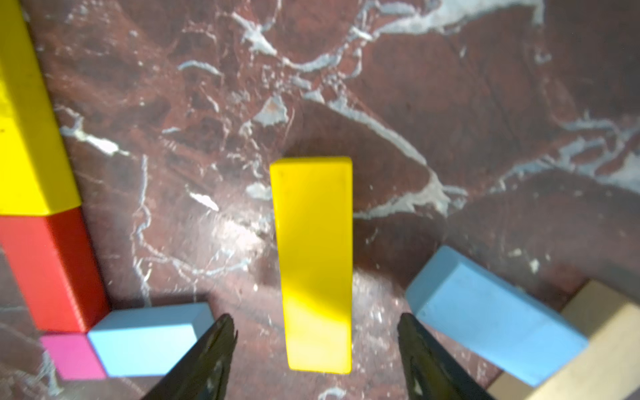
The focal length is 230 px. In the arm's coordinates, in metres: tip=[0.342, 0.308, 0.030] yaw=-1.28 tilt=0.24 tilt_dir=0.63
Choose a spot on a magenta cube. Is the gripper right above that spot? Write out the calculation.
Magenta cube: at (78, 365)
Going straight down, the gripper lands at: (316, 324)
Offset right in the image ≈ -0.131 m
Offset up in the image ≈ -0.042 m
Image right, in the arm's axes = (cos(yaw), sin(yaw)) = (cos(-1.28), sin(-1.28)) = (0.287, -0.958)
Image up, in the arm's axes = (-sin(yaw), cos(yaw)) = (0.958, 0.287)
Move = offset right · image right + offset up · image up = -0.131 · (0.287, -0.958) + (-0.042) · (0.958, 0.287) = (-0.078, 0.113) m
Goal = tip + move = (0.342, 0.308) + (-0.078, 0.113) = (0.264, 0.421) m
Length of the move = √((-0.078)² + 0.113²) = 0.137 m
Lined up (within 0.02 m)? 0.137 ≥ 0.02, so no
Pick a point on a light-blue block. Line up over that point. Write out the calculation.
Light-blue block: at (458, 297)
Going straight down, the gripper lands at: (316, 324)
Offset right in the image ≈ 0.055 m
Offset up in the image ≈ 0.016 m
Image right, in the arm's axes = (cos(yaw), sin(yaw)) = (cos(-1.28), sin(-1.28)) = (0.287, -0.958)
Image up, in the arm's axes = (-sin(yaw), cos(yaw)) = (0.958, 0.287)
Move = offset right · image right + offset up · image up = 0.055 · (0.287, -0.958) + 0.016 · (0.958, 0.287) = (0.031, -0.048) m
Goal = tip + move = (0.342, 0.308) + (0.031, -0.048) = (0.373, 0.260) m
Length of the move = √(0.031² + (-0.048)²) = 0.057 m
Lined up to begin with (within 0.02 m)? 0.057 ≥ 0.02, so no
